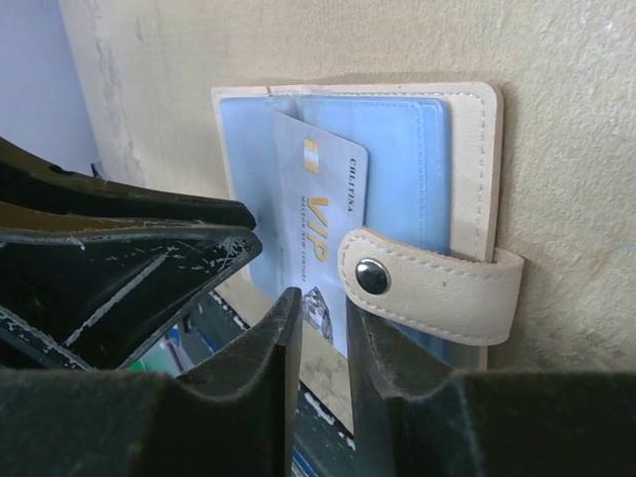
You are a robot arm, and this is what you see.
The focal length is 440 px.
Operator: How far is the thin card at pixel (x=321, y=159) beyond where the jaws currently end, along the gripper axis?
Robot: 4.1 cm.
